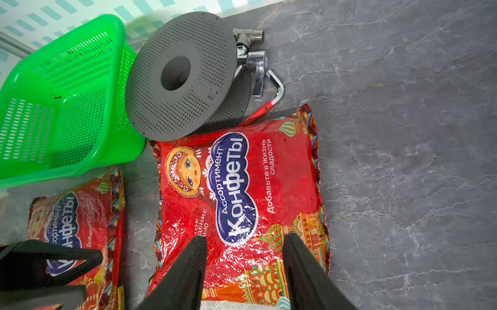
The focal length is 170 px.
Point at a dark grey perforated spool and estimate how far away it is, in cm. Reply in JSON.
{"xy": [182, 72], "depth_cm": 29.0}
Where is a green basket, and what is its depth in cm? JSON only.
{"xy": [68, 132], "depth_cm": 43.6}
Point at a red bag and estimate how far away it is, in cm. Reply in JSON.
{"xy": [240, 177], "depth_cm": 20.2}
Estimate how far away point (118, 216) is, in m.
0.30
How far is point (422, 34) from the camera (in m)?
0.22
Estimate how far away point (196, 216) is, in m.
0.23
